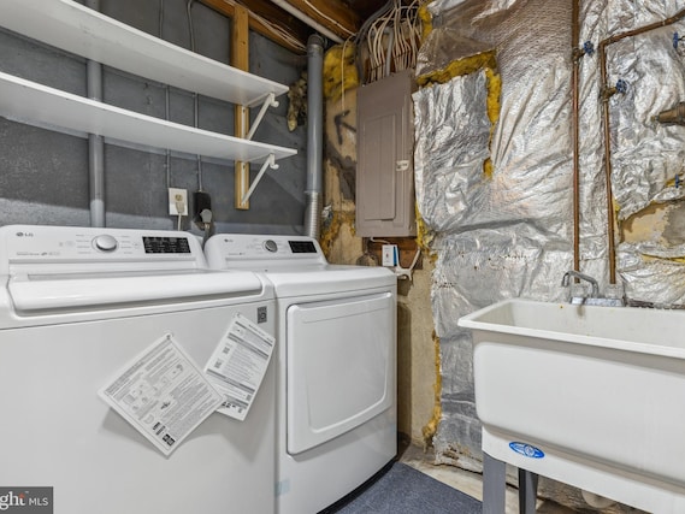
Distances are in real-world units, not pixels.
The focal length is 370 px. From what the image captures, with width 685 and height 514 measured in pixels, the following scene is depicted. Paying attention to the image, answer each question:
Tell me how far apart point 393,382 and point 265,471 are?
0.68 m

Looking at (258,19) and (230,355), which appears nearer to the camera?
(230,355)

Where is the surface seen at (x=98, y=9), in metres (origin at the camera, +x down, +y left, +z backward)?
(-0.98, 0.97, -1.51)

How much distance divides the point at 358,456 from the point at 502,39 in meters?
1.83

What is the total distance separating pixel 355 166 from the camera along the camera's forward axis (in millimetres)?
2089

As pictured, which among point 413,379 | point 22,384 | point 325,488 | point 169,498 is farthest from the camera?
point 413,379

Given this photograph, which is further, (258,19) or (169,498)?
(258,19)

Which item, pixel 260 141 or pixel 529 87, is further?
pixel 260 141

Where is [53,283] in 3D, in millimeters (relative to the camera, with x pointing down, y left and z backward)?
(61, 662, -876)

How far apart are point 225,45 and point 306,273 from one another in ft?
4.47

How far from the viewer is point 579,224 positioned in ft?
4.42

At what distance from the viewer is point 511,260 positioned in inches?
59.6

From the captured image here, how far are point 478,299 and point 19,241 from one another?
168cm

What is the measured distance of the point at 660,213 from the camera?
1218 mm

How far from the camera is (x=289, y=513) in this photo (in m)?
1.28

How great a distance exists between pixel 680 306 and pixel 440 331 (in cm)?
87

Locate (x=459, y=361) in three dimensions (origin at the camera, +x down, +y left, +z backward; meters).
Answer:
(0.48, -0.53, -1.66)

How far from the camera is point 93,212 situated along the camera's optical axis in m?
1.54

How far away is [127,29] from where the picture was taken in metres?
1.31

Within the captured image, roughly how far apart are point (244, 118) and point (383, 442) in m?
1.72

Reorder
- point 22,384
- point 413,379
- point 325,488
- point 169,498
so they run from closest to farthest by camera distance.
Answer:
1. point 22,384
2. point 169,498
3. point 325,488
4. point 413,379

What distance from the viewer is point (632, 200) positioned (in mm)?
1242

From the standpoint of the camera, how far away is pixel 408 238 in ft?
6.19
